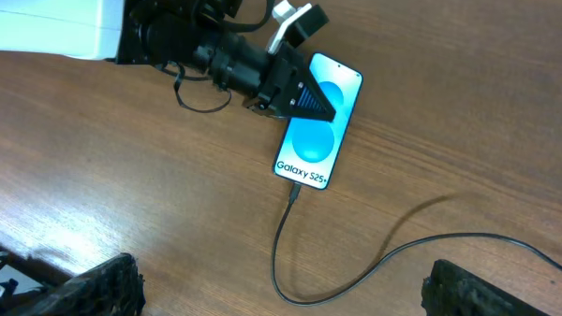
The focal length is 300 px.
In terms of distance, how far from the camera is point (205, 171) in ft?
1.396

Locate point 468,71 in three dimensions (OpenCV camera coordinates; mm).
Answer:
(249, -115, 396)

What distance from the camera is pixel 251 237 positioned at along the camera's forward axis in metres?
0.392

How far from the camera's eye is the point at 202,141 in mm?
438

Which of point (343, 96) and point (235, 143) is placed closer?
point (343, 96)

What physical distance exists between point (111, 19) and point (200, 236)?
276 millimetres

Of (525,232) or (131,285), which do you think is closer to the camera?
(131,285)

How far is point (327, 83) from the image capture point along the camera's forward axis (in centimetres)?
37.5

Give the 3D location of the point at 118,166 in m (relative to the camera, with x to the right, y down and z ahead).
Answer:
(-0.240, 0.013, 0.452)

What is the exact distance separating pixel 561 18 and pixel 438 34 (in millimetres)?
152

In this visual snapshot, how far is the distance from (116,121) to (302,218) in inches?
12.72

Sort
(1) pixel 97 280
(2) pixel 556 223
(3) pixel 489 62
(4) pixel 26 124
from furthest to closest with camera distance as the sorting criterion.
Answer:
(4) pixel 26 124
(3) pixel 489 62
(2) pixel 556 223
(1) pixel 97 280

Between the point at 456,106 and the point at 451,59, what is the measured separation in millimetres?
68

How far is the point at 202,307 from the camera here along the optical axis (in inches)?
14.97

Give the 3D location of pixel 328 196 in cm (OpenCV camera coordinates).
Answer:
(6.1, 5.0, 38.7)

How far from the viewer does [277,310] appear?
0.364 metres

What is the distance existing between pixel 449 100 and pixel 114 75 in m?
0.503

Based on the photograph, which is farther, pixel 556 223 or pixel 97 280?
pixel 556 223

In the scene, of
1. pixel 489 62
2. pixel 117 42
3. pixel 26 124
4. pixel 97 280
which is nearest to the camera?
pixel 97 280

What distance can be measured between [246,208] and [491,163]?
1.016 ft

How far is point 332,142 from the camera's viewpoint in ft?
1.214

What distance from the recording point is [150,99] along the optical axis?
471 millimetres

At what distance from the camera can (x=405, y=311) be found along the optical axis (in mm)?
340
